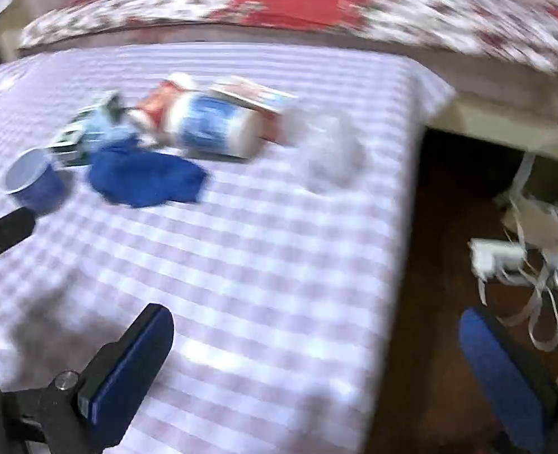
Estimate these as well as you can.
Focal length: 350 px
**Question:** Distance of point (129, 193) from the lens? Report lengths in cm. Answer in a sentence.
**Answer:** The z-distance from the camera to point (129, 193) is 33.6 centimeters.

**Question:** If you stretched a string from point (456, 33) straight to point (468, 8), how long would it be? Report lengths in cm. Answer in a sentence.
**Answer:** Between point (456, 33) and point (468, 8), the distance is 9.8 centimeters.

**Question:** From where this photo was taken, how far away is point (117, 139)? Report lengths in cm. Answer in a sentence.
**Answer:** Point (117, 139) has a depth from the camera of 39.0 centimeters.

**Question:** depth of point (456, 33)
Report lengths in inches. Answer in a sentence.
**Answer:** Point (456, 33) sits 18.2 inches from the camera.

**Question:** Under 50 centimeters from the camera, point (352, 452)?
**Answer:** Yep

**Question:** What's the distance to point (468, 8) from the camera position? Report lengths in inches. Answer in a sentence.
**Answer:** Point (468, 8) appears at a camera distance of 18.8 inches.

